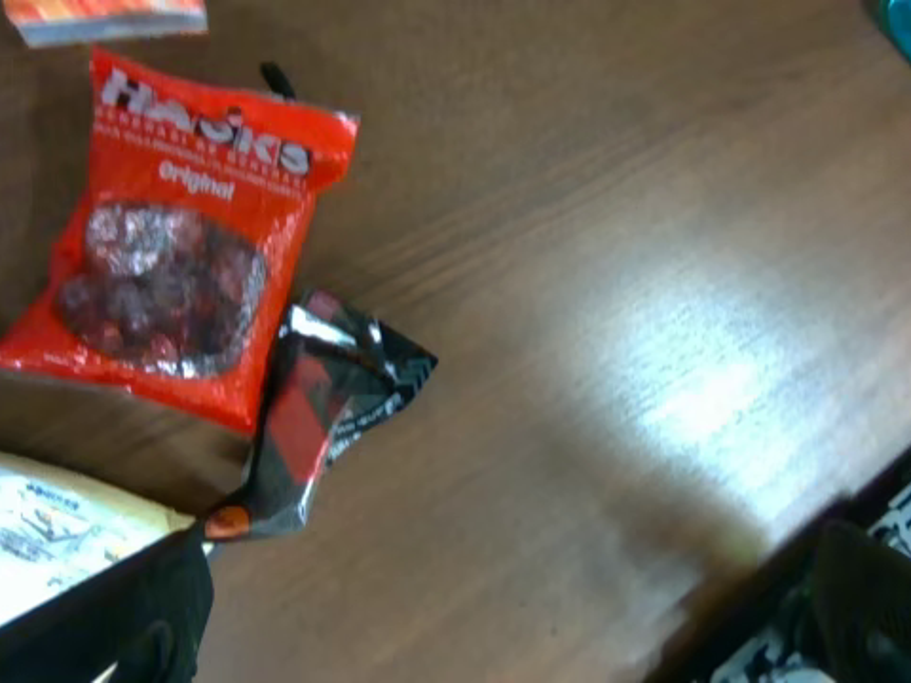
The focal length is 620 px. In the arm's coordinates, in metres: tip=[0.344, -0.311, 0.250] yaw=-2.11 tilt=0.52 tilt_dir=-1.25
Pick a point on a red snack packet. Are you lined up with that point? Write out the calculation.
Red snack packet: at (154, 319)
Going straight down, the gripper lands at: (349, 376)
Error right in the picture ≈ -0.087 m
Error up in the picture ≈ 0.030 m
Picture right, in the arm's axes = (cos(yaw), sin(yaw)) = (cos(-2.11), sin(-2.11)) = (-0.513, -0.858)
Picture up, in the arm's axes = (-sin(yaw), cos(yaw)) = (0.858, -0.513)
Move = error right × picture right + error up × picture up = -0.087 × (-0.513, -0.858) + 0.030 × (0.858, -0.513) = (0.070, 0.059) m
Target = tip + move = (0.344, -0.311) + (0.070, 0.059) = (0.414, -0.252) m
Length of the move = √(0.070² + 0.059²) = 0.092 m
Lined up (within 0.02 m)? 0.092 ≥ 0.02, so no
